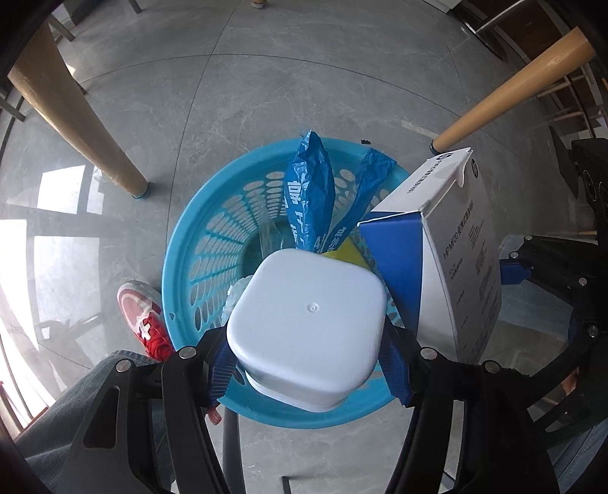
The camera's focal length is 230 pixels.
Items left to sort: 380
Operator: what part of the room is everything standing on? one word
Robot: Floor
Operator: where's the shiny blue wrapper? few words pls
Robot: In the blue basket
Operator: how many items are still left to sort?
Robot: There are 380 items left to sort.
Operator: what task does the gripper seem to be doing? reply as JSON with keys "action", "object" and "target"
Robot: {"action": "hold over", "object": "white rounded container", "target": "blue basket"}
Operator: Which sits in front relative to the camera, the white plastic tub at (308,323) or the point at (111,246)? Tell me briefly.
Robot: Looks like the white plastic tub at (308,323).
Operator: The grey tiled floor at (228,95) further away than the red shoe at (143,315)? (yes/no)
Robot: yes
